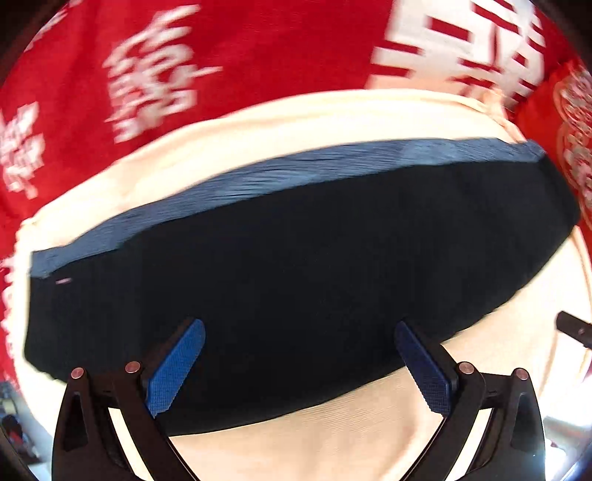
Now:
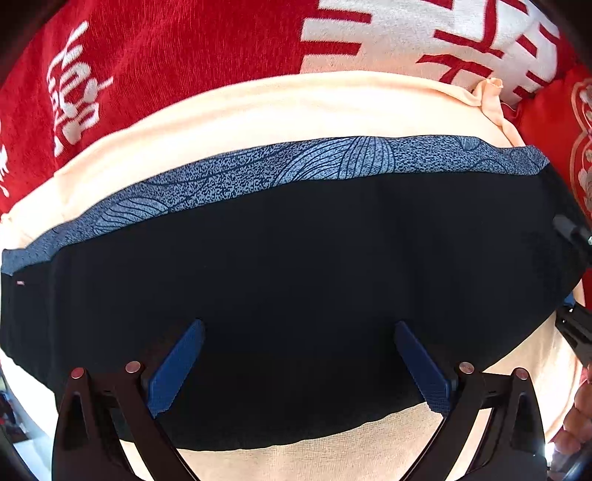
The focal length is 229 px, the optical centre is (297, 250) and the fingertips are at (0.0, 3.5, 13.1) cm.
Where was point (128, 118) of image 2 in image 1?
[224, 108]
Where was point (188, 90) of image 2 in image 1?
[283, 90]
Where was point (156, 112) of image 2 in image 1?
[252, 106]
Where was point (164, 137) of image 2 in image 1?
[256, 130]
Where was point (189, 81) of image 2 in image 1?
[286, 83]
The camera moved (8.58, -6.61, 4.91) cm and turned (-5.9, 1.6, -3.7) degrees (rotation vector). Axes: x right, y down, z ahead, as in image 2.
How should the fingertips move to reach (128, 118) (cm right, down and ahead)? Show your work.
In image 1: (224, 108)
Lens distortion: too large to triangulate
Estimated depth ≈ 14.5 cm
Right of the camera ≈ -16.1 cm
Down from the camera ≈ -12.6 cm
Offset = (right, down, depth) - fingertips = (-16.1, -12.6, 14.5) - (0.0, 3.5, 13.1) = (-16.1, -16.1, 1.4) cm
Between the fingers? no
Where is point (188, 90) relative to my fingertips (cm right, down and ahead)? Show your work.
In image 1: (283, 90)
Lens distortion: too large to triangulate
Estimated depth ≈ 14.5 cm
Right of the camera ≈ -9.5 cm
Down from the camera ≈ -13.8 cm
Offset = (right, down, depth) - fingertips = (-9.5, -13.8, 14.5) - (0.0, 3.5, 13.1) = (-9.5, -17.3, 1.4) cm
Between the fingers? no
